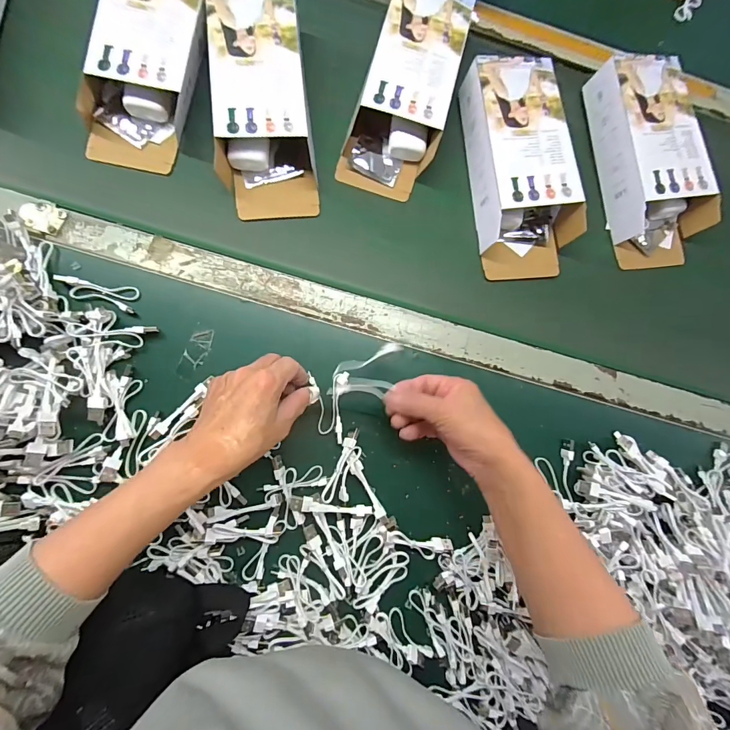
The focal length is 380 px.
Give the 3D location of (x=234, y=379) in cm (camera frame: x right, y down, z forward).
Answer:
(-10.9, 1.2, 32.2)

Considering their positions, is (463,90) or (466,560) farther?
(463,90)

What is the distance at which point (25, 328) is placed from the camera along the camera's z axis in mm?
356

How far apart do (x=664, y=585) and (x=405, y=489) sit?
25.9 centimetres

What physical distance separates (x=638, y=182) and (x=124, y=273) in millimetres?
595

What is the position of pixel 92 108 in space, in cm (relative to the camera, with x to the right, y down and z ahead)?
(-30.3, -28.5, 42.6)

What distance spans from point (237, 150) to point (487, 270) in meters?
0.320

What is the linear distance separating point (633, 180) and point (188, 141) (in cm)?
53.2

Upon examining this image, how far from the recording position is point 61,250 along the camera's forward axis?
0.404 m

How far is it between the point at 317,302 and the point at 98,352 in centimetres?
22.4

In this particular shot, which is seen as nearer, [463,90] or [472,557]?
[472,557]

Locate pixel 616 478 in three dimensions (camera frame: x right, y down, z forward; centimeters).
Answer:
(27.4, 12.4, 41.7)

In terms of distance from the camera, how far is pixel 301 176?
45.6 cm

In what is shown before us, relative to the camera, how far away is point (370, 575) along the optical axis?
38.4cm

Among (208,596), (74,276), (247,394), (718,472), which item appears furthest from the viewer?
(718,472)

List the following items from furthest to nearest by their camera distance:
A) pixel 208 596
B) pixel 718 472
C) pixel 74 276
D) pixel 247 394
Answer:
pixel 718 472
pixel 74 276
pixel 208 596
pixel 247 394

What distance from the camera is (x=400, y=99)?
43.0 centimetres

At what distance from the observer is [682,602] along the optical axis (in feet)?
1.157

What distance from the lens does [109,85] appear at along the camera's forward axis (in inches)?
17.21

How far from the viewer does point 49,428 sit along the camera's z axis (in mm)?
348

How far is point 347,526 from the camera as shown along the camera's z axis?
392 mm

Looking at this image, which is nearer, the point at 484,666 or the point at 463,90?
the point at 484,666

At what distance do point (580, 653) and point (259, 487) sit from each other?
298 millimetres
